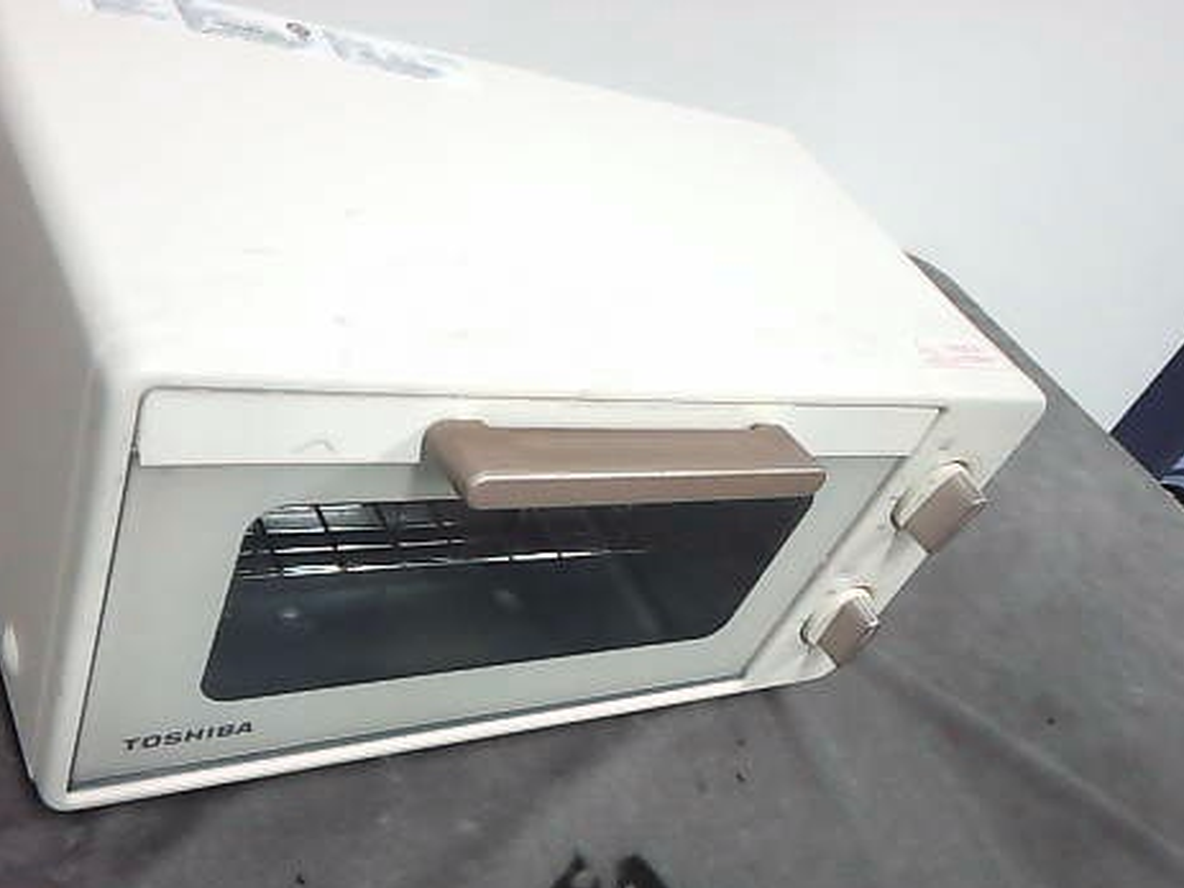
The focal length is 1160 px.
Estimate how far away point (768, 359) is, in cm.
38.8
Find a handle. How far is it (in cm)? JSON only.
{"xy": [502, 467], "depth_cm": 30.7}
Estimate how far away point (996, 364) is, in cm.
46.7
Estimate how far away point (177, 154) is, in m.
0.322
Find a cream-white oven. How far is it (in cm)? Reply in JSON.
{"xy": [405, 397], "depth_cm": 30.2}
